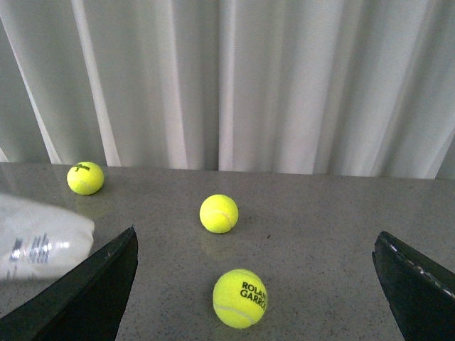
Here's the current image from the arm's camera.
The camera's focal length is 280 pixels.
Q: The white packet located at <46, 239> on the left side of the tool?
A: Yep.
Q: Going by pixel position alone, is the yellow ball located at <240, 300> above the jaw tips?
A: Nope.
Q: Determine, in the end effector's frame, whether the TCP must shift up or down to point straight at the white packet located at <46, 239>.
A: Down.
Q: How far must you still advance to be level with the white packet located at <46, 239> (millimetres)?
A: 210 mm.
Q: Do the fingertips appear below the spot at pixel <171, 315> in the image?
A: Nope.
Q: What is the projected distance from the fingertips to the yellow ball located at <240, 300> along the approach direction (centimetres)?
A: 13.1 cm.
